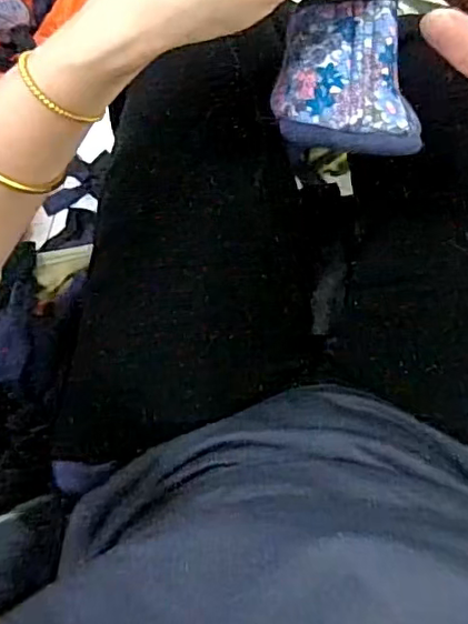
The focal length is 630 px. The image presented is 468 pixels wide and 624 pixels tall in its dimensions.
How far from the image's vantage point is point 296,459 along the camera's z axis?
1.351 feet

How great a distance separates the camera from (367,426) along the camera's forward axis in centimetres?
43.9

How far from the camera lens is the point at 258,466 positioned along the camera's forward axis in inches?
16.01

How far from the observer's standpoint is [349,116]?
257 mm

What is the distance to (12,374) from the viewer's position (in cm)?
48.5

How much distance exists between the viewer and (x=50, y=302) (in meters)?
0.498

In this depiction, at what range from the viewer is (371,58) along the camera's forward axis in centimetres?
26.3

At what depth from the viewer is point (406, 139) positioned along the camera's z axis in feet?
0.877

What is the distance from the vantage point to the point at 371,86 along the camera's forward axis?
0.259 meters
